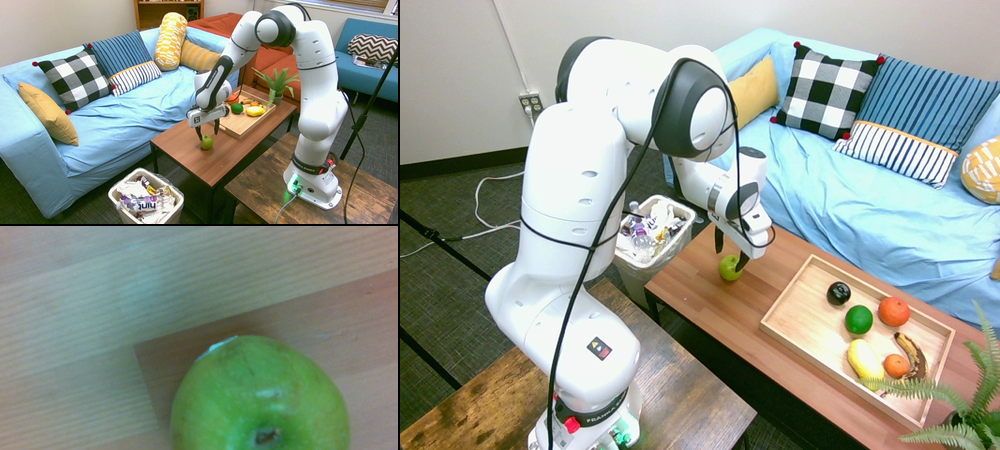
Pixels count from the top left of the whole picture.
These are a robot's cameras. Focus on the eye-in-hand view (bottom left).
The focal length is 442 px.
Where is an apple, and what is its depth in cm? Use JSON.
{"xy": [260, 425], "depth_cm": 15.0}
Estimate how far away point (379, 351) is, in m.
0.195
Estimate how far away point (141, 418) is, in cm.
19.8
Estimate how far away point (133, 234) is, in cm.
18.7
